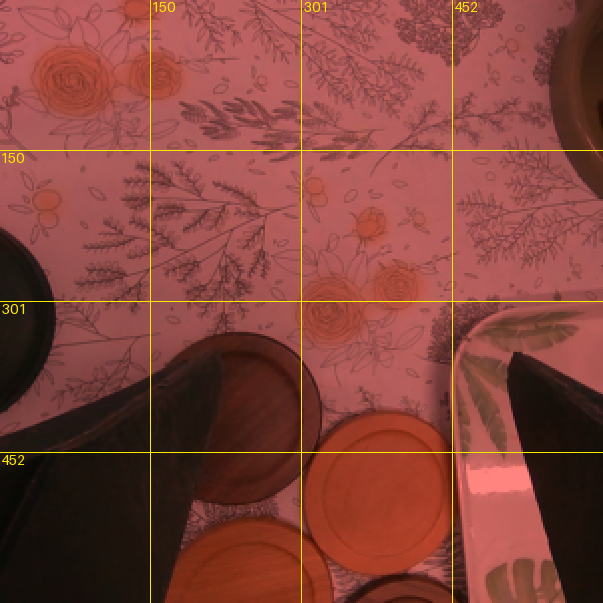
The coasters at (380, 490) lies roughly fifteen centimetres from the fingertips.
